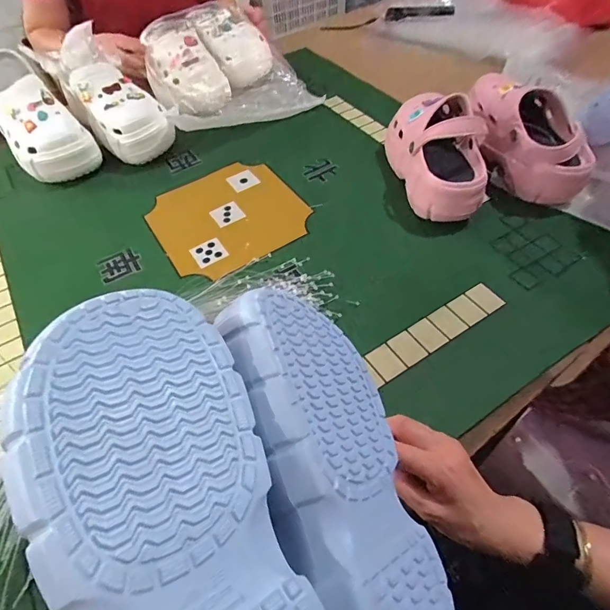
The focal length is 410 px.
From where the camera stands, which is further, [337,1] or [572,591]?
[337,1]

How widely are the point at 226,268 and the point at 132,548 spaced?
1.369 ft

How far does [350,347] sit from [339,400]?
53mm

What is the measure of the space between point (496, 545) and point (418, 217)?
40.9cm

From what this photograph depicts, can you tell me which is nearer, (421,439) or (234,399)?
(234,399)

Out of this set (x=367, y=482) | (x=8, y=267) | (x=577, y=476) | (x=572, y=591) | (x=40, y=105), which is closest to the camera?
(x=367, y=482)

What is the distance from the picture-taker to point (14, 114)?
0.652 meters

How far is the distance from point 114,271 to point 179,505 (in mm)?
456

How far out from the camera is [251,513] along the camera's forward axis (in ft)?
0.644

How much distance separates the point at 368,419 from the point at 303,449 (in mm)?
77

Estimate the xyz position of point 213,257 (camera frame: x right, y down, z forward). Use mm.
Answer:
(-128, -66, 568)

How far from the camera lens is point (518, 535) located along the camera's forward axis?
32.9 cm

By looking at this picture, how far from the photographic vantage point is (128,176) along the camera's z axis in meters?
0.669

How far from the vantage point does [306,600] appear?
184mm

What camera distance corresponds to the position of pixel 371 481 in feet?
0.844

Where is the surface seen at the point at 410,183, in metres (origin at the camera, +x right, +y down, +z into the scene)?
(0.152, -0.175, 0.586)

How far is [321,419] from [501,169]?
1.777 ft

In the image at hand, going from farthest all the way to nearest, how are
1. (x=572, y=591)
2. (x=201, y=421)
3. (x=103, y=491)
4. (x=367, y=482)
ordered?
(x=572, y=591), (x=367, y=482), (x=201, y=421), (x=103, y=491)

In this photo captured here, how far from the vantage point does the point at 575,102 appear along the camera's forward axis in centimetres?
64.8

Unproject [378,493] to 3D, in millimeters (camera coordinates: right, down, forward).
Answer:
(46, 119, 257)

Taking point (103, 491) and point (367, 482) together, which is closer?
point (103, 491)

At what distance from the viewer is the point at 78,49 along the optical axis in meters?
0.674

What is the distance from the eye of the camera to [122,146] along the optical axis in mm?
667
